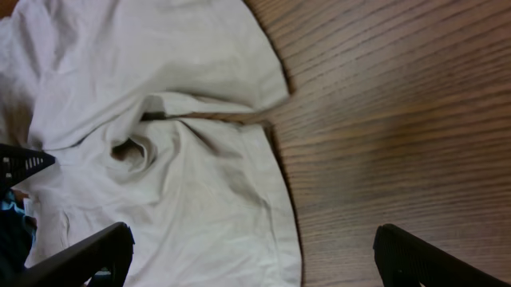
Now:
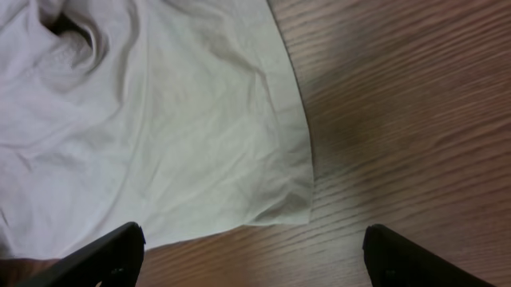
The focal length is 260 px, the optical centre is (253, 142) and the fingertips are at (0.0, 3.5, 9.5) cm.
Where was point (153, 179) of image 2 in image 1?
[177, 258]
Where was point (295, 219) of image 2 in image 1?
out of view
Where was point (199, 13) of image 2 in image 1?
[224, 152]
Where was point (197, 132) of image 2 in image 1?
[214, 232]
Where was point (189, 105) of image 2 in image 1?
[210, 214]
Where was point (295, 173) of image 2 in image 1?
[287, 286]
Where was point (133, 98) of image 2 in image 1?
[170, 197]
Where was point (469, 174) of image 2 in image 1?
out of view
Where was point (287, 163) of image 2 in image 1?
[281, 276]
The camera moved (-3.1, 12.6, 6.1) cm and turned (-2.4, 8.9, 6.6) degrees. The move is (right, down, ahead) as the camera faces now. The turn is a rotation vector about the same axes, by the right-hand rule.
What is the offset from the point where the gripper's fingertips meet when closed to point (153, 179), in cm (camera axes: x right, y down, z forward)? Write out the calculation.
Same point in image 1: (177, 258)
Lens distortion: small
Without the rotation = (177, 258) rotated by (2.4, -8.9, -6.6) degrees = (147, 262)
Disparity in y = 262 - 179 = 83 px
Pixels from centre = 262 - 142 = 120 px
Depth = (focal length * move down - pixels from centre * move ahead) / disparity = (260 * 12.6 - 120 * 6.1) / 83 = (3276 - 732) / 83 = 2544 / 83 = 30.7 cm
Right of the camera = (x - centre x) * depth / focal length = (153 - 253) * 30.7 / 260 = -11.8 cm
Down from the camera = (y - centre y) * depth / focal length = (179 - 142) * 30.7 / 260 = 4.4 cm
Offset = (right, down, depth) - fingertips = (-11.8, 4.4, 30.7) - (0.0, 3.5, 9.5) = (-11.8, 0.9, 21.2) cm
Is that point where the fingertips would close? no
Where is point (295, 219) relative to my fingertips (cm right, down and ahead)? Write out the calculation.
Same point in image 1: out of view, so can't triangulate
Depth by eye: about 26.5 cm
Right of the camera = (x - centre x) * depth / focal length = (295 - 253) * 26.5 / 260 = 4.3 cm
Down from the camera = (y - centre y) * depth / focal length = (219 - 142) * 26.5 / 260 = 7.8 cm
Offset = (right, down, depth) - fingertips = (4.3, 7.8, 26.5) - (0.0, 3.5, 9.5) = (4.3, 4.3, 17.0) cm
Is that point where the fingertips would close? no
